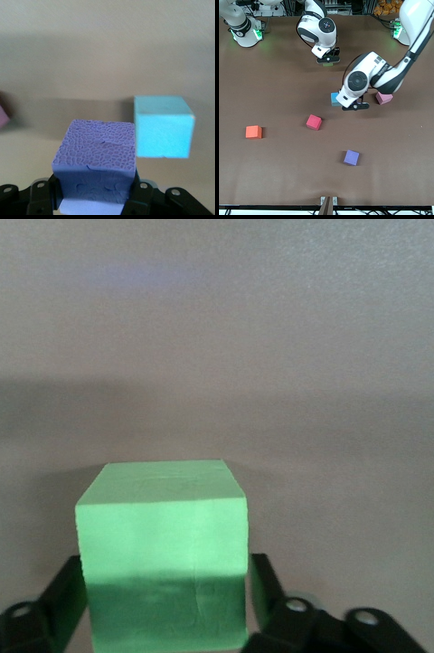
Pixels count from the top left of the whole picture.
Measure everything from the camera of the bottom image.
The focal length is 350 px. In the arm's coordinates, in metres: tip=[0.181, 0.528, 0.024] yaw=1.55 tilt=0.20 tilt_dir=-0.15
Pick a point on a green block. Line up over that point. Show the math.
Green block: pixel (162, 517)
Where the gripper would land: (170, 565)
Error right in the image: about 0.001 m
Error up in the image: about 0.044 m
Image right, in the arm's axes = (cos(yaw), sin(yaw)) = (cos(1.55), sin(1.55)) = (0.021, 1.000)
Image up, in the arm's axes = (-sin(yaw), cos(yaw)) = (-1.000, 0.021)
Move = error right * image right + error up * image up = 0.001 * (0.021, 1.000) + 0.044 * (-1.000, 0.021) = (-0.044, 0.002) m
Target = tip + move = (0.181, 0.528) + (-0.044, 0.002) = (0.137, 0.530) m
Distance to move = sqrt((-0.044)^2 + 0.002^2) = 0.044 m
Lined up before moving (within 0.02 m)? 0.044 >= 0.02, so no
